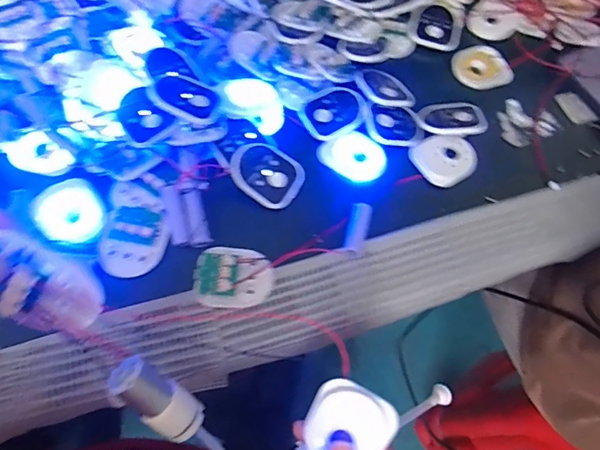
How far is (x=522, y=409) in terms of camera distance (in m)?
0.696

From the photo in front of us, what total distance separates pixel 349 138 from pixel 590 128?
262 mm

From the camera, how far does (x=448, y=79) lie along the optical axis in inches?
19.00

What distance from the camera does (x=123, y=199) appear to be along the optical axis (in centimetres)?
38.1

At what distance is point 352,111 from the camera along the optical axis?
43.0 centimetres

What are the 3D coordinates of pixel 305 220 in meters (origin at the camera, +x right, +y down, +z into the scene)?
(0.005, -0.003, 0.392)

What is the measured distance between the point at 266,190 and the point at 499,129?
24.5cm

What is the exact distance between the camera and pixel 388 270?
14.82 inches

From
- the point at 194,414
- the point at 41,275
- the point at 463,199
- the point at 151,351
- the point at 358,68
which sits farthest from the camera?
the point at 358,68

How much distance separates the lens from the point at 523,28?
515 mm

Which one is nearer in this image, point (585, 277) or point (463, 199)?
point (463, 199)

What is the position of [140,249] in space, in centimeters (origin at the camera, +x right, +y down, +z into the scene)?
(-12.6, 1.9, 36.3)

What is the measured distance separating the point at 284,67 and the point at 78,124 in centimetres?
18.9

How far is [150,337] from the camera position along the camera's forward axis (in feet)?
1.108

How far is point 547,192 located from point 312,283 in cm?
24.1

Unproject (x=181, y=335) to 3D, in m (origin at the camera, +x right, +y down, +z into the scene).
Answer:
(-0.088, 0.082, 0.340)

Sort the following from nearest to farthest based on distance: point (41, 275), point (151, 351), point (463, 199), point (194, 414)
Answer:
1. point (41, 275)
2. point (194, 414)
3. point (151, 351)
4. point (463, 199)

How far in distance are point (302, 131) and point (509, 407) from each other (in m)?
0.577

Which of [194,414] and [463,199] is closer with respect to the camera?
[194,414]

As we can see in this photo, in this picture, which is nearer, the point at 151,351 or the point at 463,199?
the point at 151,351

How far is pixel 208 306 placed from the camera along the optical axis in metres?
0.351

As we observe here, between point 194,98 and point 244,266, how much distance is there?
14.4cm

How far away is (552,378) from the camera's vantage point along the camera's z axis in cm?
47.8
